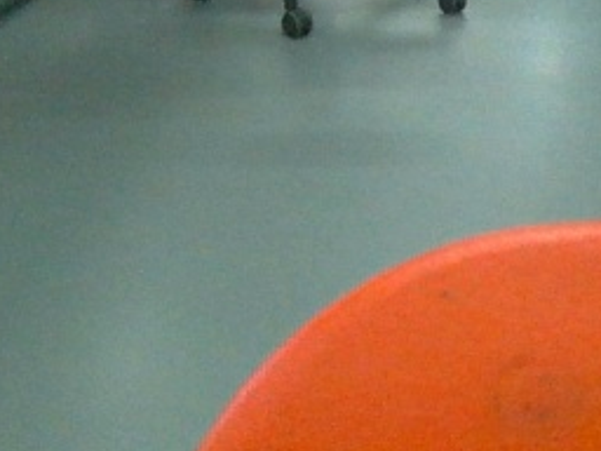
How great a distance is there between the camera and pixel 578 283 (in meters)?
0.088

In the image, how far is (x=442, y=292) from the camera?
9.1cm

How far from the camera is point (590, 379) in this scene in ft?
0.262

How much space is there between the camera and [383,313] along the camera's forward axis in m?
0.090

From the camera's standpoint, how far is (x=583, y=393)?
3.11 inches

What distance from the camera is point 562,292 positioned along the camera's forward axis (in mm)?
88

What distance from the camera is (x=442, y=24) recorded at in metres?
2.042

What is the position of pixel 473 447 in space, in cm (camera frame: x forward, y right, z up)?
(7.7, 1.4, -1.8)

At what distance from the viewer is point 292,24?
78.52 inches

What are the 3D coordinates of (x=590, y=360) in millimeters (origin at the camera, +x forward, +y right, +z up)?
(81, 26, -12)

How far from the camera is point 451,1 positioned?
2.090 m
